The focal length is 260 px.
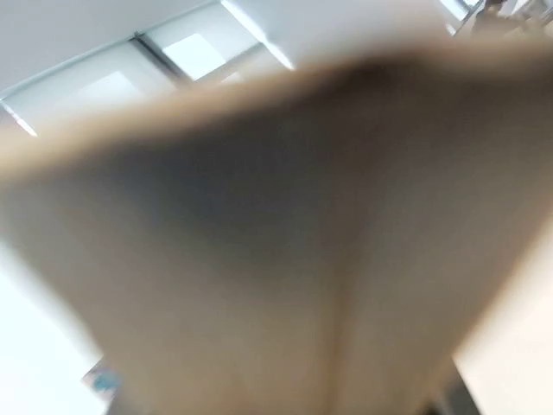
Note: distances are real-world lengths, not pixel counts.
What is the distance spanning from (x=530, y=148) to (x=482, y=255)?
0.147 feet

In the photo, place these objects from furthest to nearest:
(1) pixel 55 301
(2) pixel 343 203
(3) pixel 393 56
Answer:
(1) pixel 55 301 > (3) pixel 393 56 > (2) pixel 343 203

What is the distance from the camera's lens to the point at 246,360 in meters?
0.085

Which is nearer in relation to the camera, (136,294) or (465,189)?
(465,189)

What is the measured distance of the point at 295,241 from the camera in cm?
8.8

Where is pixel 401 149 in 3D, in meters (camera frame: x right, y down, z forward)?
(0.040, -0.024, 0.088)

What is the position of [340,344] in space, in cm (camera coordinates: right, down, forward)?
(1.7, 3.6, 7.6)

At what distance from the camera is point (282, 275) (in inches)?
3.48

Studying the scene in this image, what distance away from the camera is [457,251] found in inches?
3.99

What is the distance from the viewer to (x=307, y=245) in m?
0.087

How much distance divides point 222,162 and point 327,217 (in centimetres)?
4.4

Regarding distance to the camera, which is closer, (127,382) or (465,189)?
(465,189)

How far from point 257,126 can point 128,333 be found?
0.118 meters

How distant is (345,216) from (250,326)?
0.165ft

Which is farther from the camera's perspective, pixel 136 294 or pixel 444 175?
pixel 136 294

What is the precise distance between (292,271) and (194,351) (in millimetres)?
53

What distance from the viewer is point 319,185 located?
8.6 centimetres

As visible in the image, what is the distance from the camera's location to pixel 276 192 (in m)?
0.089

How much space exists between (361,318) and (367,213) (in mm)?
33

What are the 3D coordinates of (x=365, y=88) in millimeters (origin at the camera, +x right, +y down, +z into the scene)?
(29, -45, 90)

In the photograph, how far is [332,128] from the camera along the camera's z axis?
0.087 metres

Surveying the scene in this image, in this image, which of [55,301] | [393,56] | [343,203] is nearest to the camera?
[343,203]

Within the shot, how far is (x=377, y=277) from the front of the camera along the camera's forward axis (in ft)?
0.293
